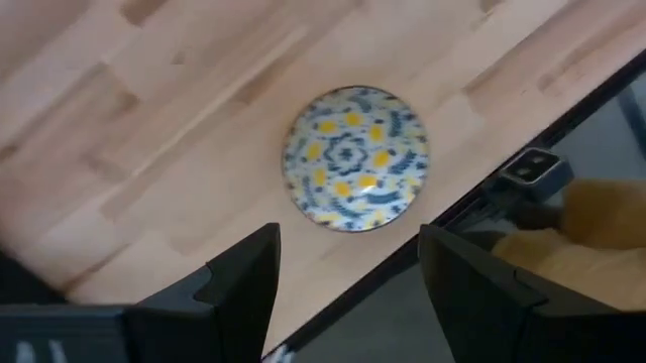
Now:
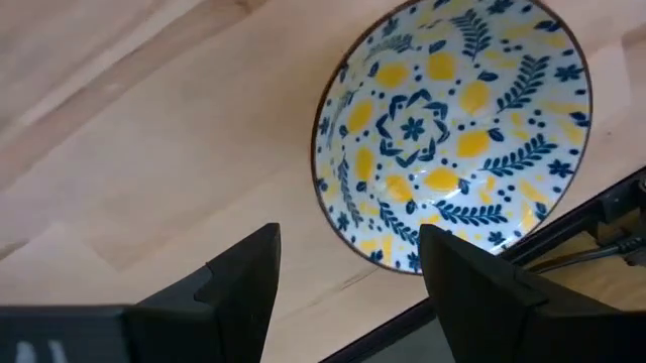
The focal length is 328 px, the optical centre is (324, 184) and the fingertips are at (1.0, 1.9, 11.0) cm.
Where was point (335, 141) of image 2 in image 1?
[298, 165]
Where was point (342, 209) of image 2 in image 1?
[304, 200]
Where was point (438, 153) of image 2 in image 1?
[363, 167]
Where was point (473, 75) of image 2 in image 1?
[372, 121]
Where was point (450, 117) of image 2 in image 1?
[366, 145]
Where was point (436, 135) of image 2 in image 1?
[360, 156]
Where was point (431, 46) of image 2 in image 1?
[344, 110]
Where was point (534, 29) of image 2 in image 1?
[384, 101]
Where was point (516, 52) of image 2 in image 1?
[384, 110]
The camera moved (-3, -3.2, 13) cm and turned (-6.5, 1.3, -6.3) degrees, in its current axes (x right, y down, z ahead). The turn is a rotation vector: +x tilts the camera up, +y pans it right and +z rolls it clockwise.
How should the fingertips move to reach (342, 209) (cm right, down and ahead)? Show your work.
Same point in image 1: (304, 200)
Lens distortion: small
With the camera's turn undone = (304, 200) rotated by (6.5, -1.3, 6.3) degrees = (297, 160)
Shift in y = 160 − 209 = -49 px
Pixels from centre = 160 − 184 = -24 px
Depth = (focal length × move down − pixels from centre × move ahead) / shift = (328 × (-3.2) − (-24) × 13) / (-49) = (-1049.6 − (-312)) / (-49) = -737.6 / (-49) = 15.1 cm
Right of the camera = (x − centre x) × depth / focal length = (342 − 324) × 15.1 / 328 = 0.8 cm
Down from the camera = (y − centre y) × depth / focal length = (209 − 184) × 15.1 / 328 = 1.2 cm
Offset = (right, down, depth) − fingertips = (0.8, 1.2, 15.1) − (1.0, 1.9, 11.0) = (-0.2, -0.7, 4.1) cm
If I closed now, would that point be between the fingertips? no
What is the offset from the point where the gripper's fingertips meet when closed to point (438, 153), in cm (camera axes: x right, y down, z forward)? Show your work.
Same point in image 1: (363, 167)
Lens distortion: small
With the camera's turn undone = (363, 167) rotated by (6.5, -1.3, 6.3) degrees = (360, 134)
Shift in x = 360 − 438 = -78 px
Pixels from centre = 360 − 324 = 36 px
Depth = (focal length × move right − pixels from centre × move ahead) / shift = (328 × (-3) − 36 × 13) / (-78) = (-984 − 468) / (-78) = -1452 / (-78) = 18.6 cm
Right of the camera = (x − centre x) × depth / focal length = (438 − 324) × 18.6 / 328 = 6.5 cm
Down from the camera = (y − centre y) × depth / focal length = (153 − 184) × 18.6 / 328 = -1.8 cm
Offset = (right, down, depth) − fingertips = (6.5, -1.8, 18.6) − (1.0, 1.9, 11.0) = (5.5, -3.7, 7.6) cm
If I closed now, would that point be between the fingertips? no
